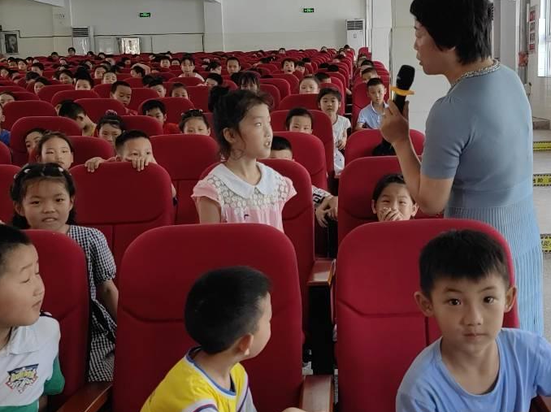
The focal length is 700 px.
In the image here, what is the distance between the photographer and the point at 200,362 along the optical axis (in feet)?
4.55

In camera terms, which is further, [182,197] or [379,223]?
[182,197]

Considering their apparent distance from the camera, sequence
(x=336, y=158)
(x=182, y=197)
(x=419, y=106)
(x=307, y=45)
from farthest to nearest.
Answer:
1. (x=307, y=45)
2. (x=419, y=106)
3. (x=336, y=158)
4. (x=182, y=197)

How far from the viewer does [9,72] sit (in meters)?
11.4

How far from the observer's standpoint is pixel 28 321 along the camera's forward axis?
58.6 inches

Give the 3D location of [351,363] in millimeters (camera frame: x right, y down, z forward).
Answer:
(178, 368, 1618)

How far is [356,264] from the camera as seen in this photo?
1.65 m

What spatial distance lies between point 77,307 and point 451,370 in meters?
0.91

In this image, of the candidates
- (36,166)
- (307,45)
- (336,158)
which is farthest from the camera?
(307,45)

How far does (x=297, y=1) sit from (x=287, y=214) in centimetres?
2352

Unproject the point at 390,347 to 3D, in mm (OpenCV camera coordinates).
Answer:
(269, 331, 1622)

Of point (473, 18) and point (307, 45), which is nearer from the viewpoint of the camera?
point (473, 18)

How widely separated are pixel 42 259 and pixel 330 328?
92 cm

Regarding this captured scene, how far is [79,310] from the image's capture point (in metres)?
1.70

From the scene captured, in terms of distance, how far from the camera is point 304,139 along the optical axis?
3498 millimetres

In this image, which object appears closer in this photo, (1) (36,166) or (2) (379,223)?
(2) (379,223)

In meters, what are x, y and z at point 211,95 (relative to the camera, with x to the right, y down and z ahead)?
(-0.38, -0.67, 4.20)

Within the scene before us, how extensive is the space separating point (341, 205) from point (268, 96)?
1.67 feet

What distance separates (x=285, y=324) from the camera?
1.66 metres

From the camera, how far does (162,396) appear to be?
1342 mm

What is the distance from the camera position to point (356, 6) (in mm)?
24969

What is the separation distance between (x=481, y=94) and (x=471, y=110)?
0.05 meters

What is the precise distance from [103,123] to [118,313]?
276 cm
